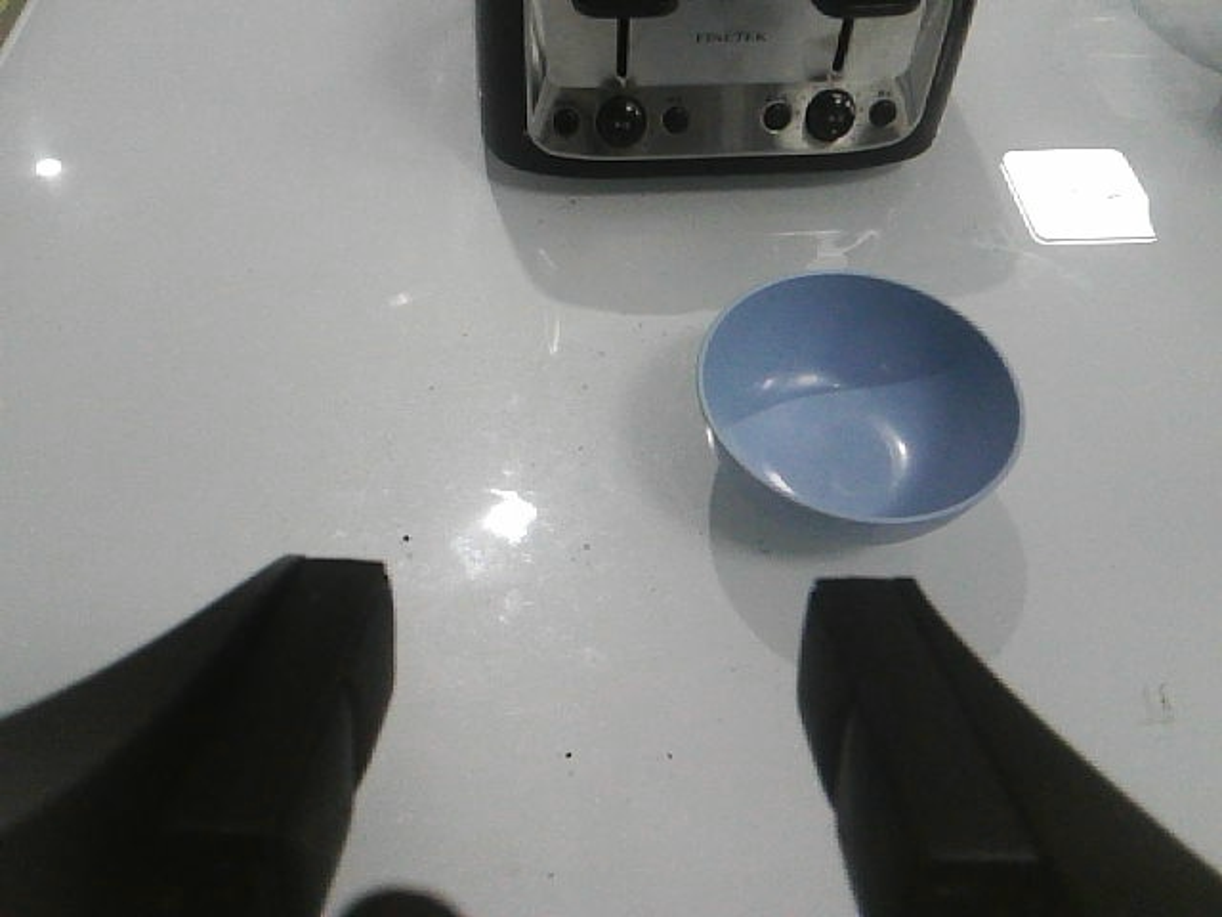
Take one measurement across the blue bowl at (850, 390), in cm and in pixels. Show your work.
True span ≈ 13.4 cm
Opposite edges: (703, 347), (1016, 452)
Span in pixels = √((1016 - 703)² + (452 - 347)²) = 330 px
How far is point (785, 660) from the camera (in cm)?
37.8
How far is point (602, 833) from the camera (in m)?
0.34
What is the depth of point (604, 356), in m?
0.47
